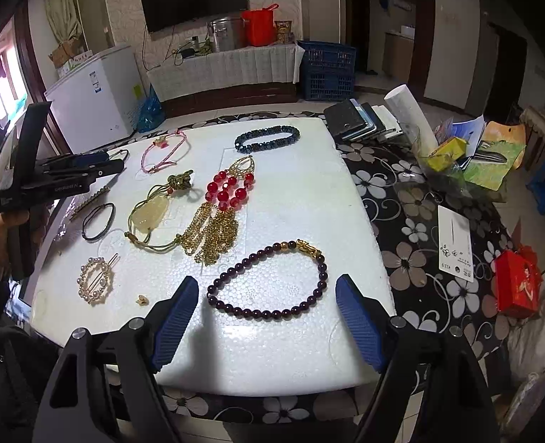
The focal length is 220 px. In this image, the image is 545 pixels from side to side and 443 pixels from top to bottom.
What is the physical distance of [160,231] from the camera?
0.16 m

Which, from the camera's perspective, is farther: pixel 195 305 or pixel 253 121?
pixel 253 121

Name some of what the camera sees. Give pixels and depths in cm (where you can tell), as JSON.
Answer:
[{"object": "yellow stone pendant", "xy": [154, 211], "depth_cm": 16.6}, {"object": "blue bead bracelet", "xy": [268, 136]}, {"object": "paper card", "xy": [454, 239]}, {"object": "dark bead bracelet", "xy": [320, 268]}, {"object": "white roll", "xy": [406, 104], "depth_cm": 26.8}, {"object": "black floral cloth", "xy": [410, 260], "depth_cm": 22.8}]

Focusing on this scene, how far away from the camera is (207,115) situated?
4.937 ft

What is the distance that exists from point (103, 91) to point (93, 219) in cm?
172.1

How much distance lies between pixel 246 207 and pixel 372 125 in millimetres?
332

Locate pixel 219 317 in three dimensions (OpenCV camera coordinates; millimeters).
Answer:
(-31, 56, 117)

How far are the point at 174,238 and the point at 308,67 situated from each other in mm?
1692

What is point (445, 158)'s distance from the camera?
0.25 meters

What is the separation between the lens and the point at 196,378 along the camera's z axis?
0.306ft

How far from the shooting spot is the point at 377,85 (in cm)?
194.8

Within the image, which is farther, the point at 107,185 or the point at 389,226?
the point at 389,226

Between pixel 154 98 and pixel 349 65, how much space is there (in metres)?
1.63

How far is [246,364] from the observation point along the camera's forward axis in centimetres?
9.9

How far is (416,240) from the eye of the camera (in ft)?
0.80

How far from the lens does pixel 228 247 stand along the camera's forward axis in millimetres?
146

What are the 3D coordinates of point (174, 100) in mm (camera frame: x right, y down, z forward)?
(-790, -992, 1457)

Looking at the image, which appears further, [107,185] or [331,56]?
[331,56]
